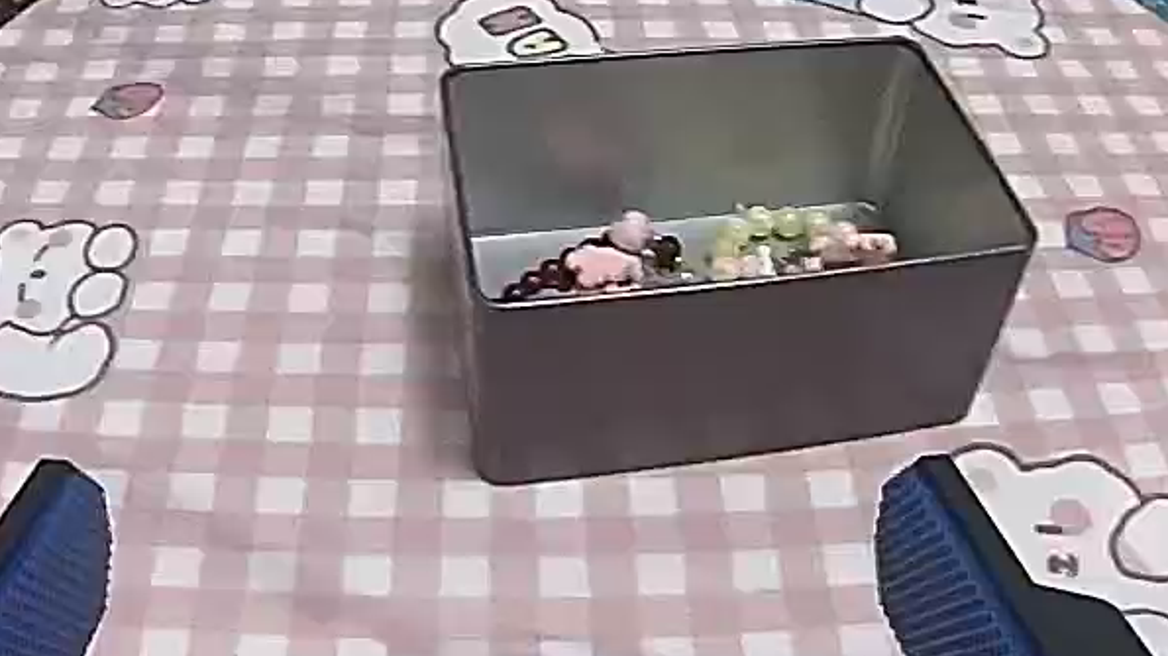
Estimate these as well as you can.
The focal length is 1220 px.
(1) Tell me if the grey box at pixel (697, 372) is wider than 0.06 metres. (yes/no)
Solution: Yes
(2) What depth does the camera see the grey box at pixel (697, 372) at in metres? Round it. Tell me briefly.
Solution: Estimated at 0.29 metres.
